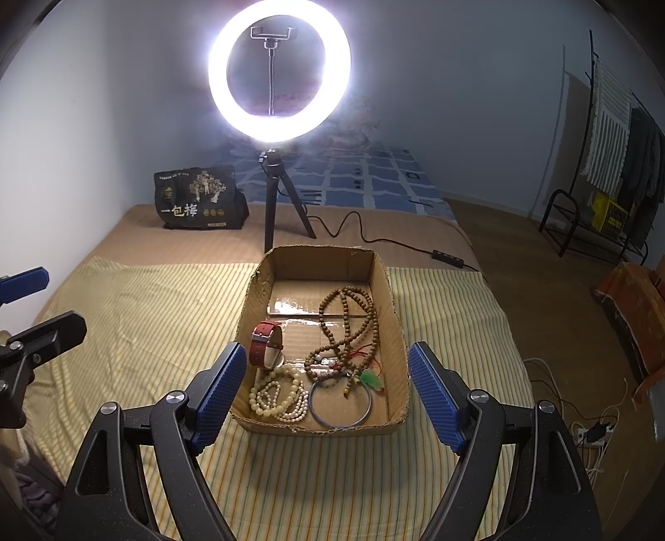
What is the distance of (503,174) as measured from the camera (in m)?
1.430

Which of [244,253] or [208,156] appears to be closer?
[244,253]

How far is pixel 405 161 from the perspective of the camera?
117.1cm

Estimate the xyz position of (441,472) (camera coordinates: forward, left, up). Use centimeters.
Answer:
(19.3, -12.1, -20.7)

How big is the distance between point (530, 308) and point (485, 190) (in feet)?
3.566

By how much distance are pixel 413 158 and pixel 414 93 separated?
0.506 meters

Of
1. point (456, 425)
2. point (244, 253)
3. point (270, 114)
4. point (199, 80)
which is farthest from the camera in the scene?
point (199, 80)

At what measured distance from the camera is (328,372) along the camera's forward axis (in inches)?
11.42

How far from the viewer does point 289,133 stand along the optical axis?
0.359 m

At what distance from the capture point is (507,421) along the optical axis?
0.198 feet

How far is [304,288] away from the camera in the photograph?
399 mm

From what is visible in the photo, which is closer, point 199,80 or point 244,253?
point 244,253

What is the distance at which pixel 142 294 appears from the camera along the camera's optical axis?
0.380 metres

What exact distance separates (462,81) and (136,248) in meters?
1.868

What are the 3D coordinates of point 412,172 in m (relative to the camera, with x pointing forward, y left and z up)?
(1.012, -0.371, 0.455)

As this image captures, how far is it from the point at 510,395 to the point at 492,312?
0.154 meters

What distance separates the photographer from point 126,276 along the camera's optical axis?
411 millimetres
